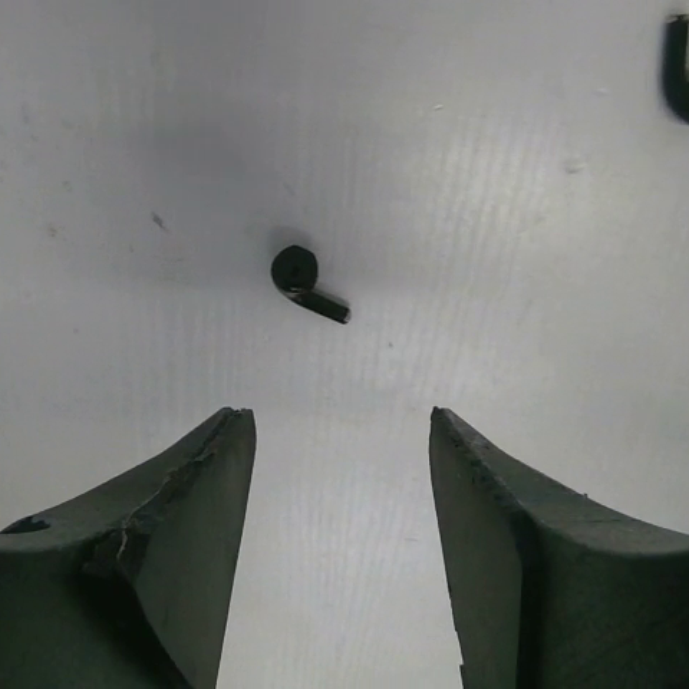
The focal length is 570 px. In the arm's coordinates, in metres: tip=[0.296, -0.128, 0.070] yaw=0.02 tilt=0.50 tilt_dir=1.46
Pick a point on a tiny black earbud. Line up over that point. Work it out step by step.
Tiny black earbud: pixel (294, 269)
Spot straight below the gripper: (329, 341)
Offset right in the image ≈ -0.011 m
Offset up in the image ≈ 0.028 m
Image right, in the arm's axes = (cos(yaw), sin(yaw)) = (cos(0.02), sin(0.02)) = (1.000, 0.020)
Image up, in the arm's axes = (-sin(yaw), cos(yaw)) = (-0.020, 1.000)
Move = offset right × image right + offset up × image up = -0.011 × (1.000, 0.020) + 0.028 × (-0.020, 1.000) = (-0.012, 0.028) m
Target = tip + move = (0.296, -0.128) + (-0.012, 0.028) = (0.284, -0.100) m
Length of the move = √((-0.012)² + 0.028²) = 0.030 m
Already lined up (within 0.02 m)? 0.030 ≥ 0.02, so no
